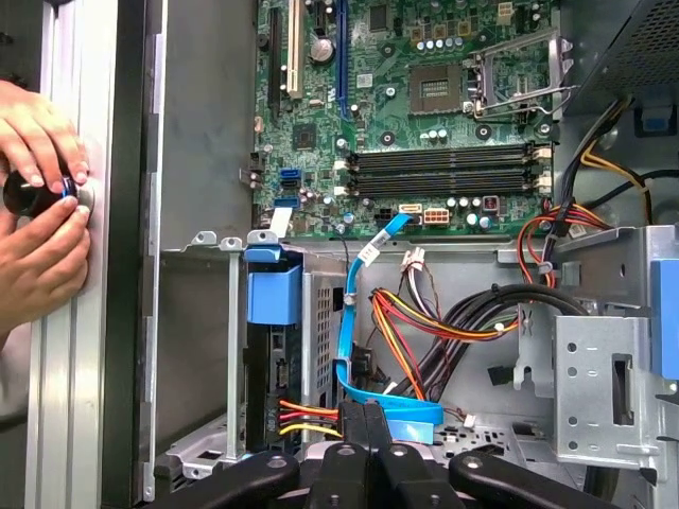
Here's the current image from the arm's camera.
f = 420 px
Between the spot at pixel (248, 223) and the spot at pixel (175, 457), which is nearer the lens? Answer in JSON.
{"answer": "spot at pixel (175, 457)"}

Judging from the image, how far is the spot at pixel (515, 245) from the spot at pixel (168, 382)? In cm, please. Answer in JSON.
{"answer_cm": 26.7}

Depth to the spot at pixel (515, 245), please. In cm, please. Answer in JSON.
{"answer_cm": 32.7}

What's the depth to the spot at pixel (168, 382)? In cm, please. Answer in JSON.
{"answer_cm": 25.8}

